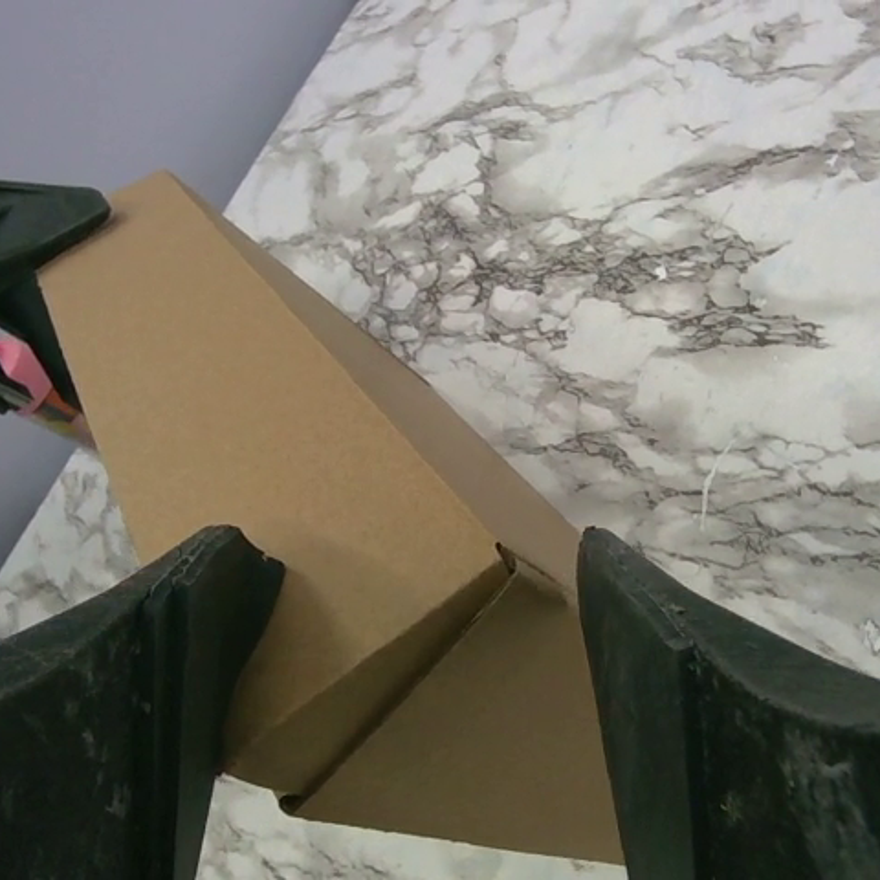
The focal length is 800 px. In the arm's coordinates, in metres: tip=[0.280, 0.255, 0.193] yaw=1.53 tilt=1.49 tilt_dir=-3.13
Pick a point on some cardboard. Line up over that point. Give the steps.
Cardboard: pixel (415, 706)
Going straight down, the gripper lands at: (411, 545)
Gap right in the picture ≈ -0.002 m
Gap up in the picture ≈ -0.028 m
Picture right, in the arm's axes = (cos(yaw), sin(yaw)) = (cos(1.53), sin(1.53)) = (0.041, 0.999)
Picture up, in the arm's axes = (-sin(yaw), cos(yaw)) = (-0.999, 0.041)
Move = gap right × picture right + gap up × picture up = -0.002 × (0.041, 0.999) + (-0.028) × (-0.999, 0.041) = (0.028, -0.003) m
New position = tip + move = (0.280, 0.255) + (0.028, -0.003) = (0.308, 0.252) m
Length of the move = √(0.028² + (-0.003)²) = 0.028 m
Lined up before the move (within 0.02 m)? 0.028 ≥ 0.02, so no
